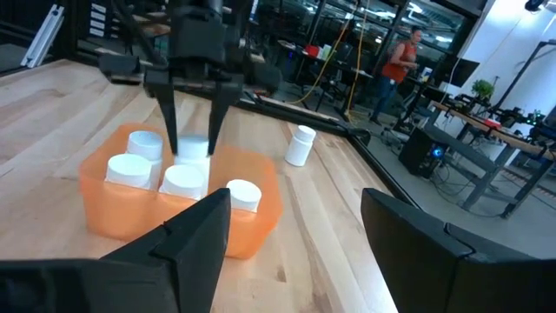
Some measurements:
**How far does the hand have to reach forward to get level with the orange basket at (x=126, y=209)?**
0.115 m

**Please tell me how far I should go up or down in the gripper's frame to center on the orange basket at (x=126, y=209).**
down 0.073 m

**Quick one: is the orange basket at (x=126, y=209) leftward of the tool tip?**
yes

